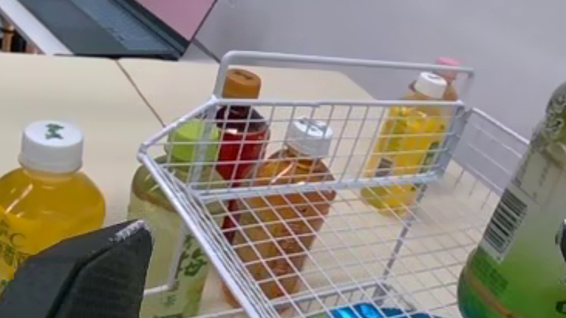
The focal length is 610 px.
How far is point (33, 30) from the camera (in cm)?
104.6
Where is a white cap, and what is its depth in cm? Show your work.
Pixel: (51, 142)
Edge pixels: (22, 146), (82, 146)
Size in the image = 82 - 22 = 60 px
Physical size ~ 2.9 cm
Depth = focal length * physical size / size in the image = 610 * 2.9 / 60 = 29.5 cm
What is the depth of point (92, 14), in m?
1.20
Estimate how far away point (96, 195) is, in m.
0.33
